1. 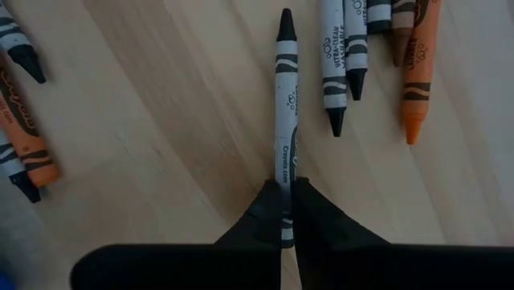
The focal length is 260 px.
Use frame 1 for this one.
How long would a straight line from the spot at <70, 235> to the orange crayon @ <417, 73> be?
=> Approximately 14.9 cm
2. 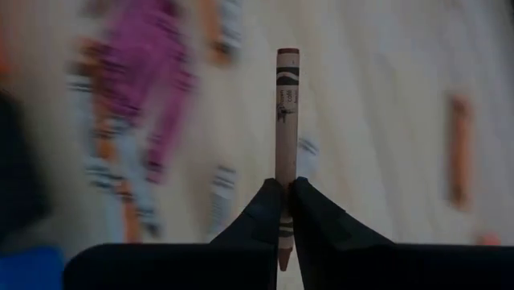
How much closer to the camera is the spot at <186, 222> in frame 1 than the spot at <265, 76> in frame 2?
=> 8.6 cm
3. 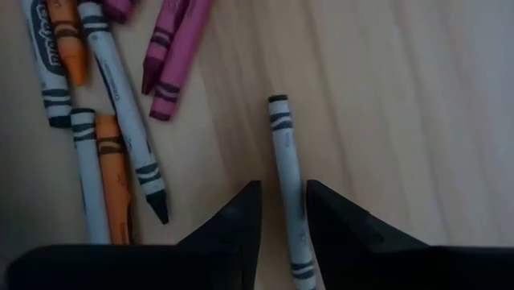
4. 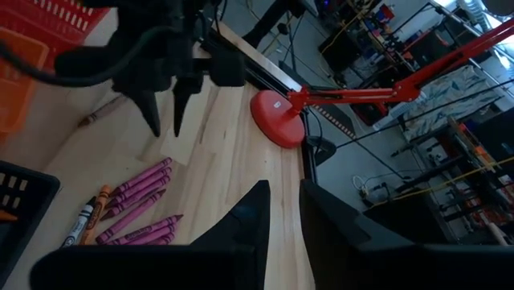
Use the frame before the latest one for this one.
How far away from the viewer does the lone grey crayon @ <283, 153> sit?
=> Approximately 10.5 cm
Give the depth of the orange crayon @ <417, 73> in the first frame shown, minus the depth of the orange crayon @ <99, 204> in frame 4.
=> -16.6 cm
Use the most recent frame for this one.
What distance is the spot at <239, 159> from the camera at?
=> Approximately 44.8 cm
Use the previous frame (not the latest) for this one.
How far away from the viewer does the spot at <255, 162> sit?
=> Approximately 11.0 cm
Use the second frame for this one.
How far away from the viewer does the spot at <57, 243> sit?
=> Approximately 18.4 cm
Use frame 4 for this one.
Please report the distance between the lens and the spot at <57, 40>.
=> Approximately 30.6 cm
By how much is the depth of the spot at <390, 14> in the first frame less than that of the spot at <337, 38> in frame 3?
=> 2.3 cm
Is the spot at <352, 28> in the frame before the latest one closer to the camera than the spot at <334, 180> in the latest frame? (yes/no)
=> Yes
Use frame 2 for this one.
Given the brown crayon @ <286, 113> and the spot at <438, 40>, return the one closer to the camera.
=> The brown crayon @ <286, 113>
